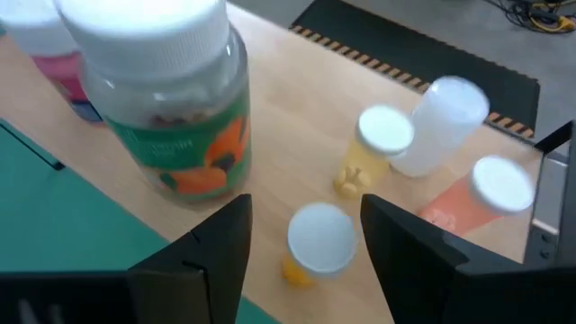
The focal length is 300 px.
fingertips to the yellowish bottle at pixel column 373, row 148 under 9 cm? Yes
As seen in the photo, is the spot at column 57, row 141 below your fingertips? No.
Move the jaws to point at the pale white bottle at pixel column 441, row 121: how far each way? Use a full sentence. The gripper is lined up with the pale white bottle at pixel column 441, row 121 once it moves 7.4 cm right and 2.0 cm up.
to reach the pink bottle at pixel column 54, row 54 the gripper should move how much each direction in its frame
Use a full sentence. To bring the fingertips to the pink bottle at pixel column 54, row 54, the gripper must move 12.8 cm left, 5.5 cm up and 6.0 cm forward.
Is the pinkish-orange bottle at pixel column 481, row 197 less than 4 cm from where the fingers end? No
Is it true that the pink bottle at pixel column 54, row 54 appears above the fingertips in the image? Yes.
